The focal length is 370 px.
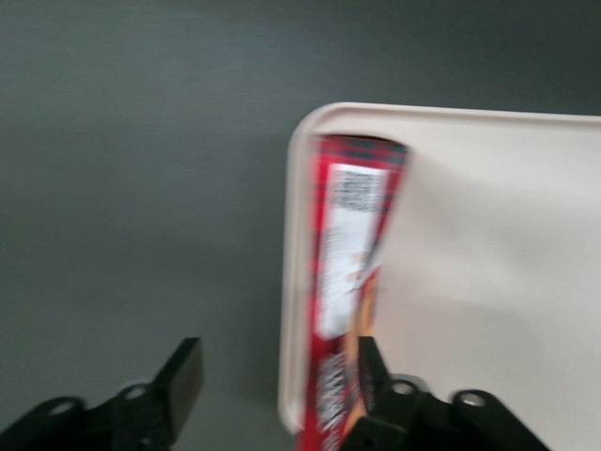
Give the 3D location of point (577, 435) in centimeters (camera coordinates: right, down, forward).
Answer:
(20.9, 15.6, 27.7)

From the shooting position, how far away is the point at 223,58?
0.243m

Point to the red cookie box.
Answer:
(343, 282)

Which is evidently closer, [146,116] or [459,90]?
[459,90]

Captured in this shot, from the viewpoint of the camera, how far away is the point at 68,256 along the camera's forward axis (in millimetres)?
295

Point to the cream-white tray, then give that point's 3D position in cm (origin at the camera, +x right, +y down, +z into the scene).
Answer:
(488, 282), at (13.2, 3.7, 25.7)

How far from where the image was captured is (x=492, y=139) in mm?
234

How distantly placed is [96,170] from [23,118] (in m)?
0.065

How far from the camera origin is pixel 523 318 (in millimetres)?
260

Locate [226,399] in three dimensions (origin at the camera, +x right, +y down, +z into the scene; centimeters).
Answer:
(-6.6, 14.6, 31.2)

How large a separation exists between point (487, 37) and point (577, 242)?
14.7cm

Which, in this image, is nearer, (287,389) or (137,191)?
(137,191)

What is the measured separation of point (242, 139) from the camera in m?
0.255

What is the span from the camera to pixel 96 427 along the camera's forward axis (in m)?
0.102

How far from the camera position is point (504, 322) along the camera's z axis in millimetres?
263

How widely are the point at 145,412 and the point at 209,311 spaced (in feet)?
0.642

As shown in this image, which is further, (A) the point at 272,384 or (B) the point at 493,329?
(A) the point at 272,384

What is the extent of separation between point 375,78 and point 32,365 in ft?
1.241

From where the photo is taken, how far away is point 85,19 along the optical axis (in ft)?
0.812
